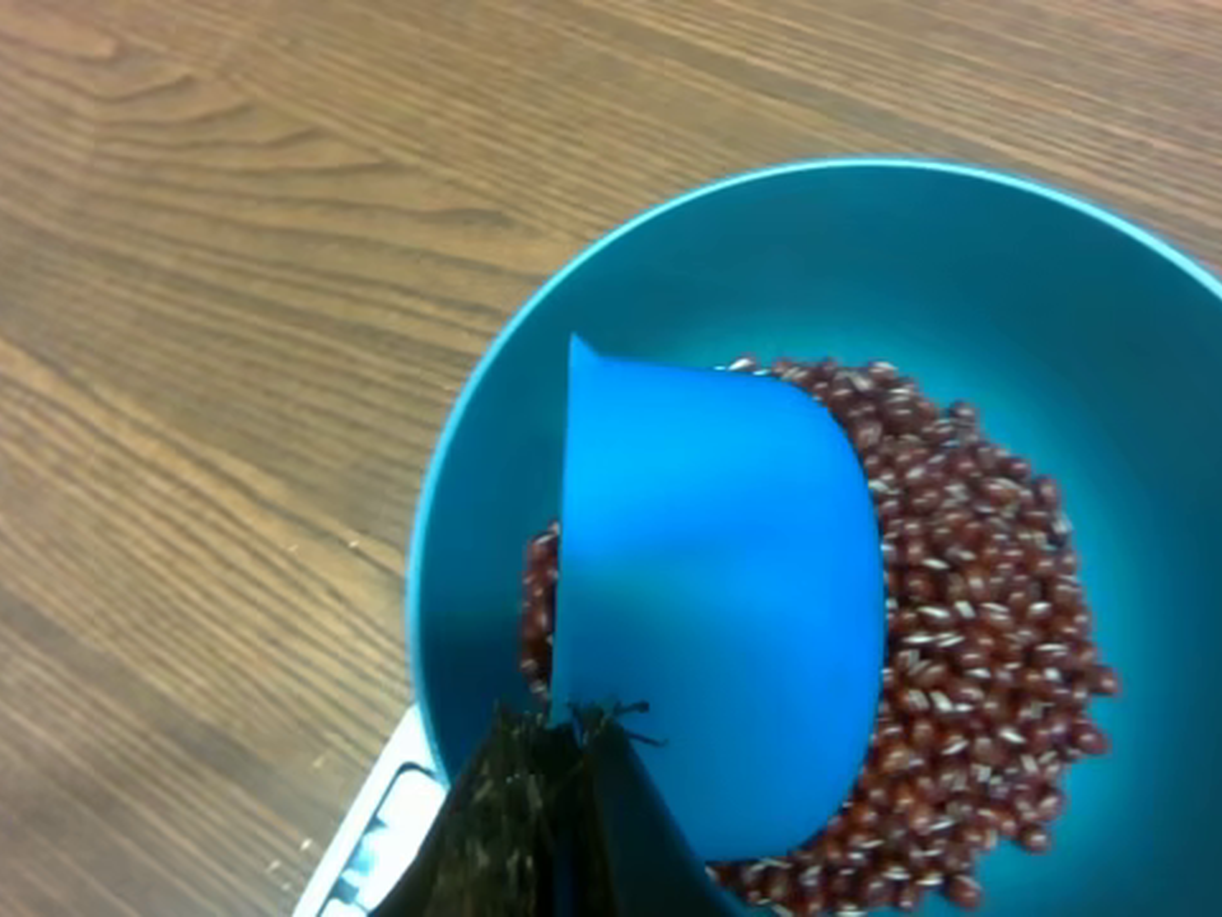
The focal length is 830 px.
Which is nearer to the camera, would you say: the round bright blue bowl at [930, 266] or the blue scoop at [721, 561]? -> blue scoop
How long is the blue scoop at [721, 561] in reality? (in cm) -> 7.1
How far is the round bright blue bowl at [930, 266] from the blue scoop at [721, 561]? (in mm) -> 110
